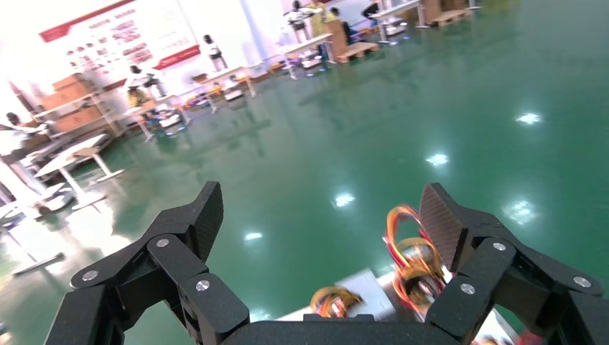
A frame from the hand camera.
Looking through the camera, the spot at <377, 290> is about 0.425 meters away.
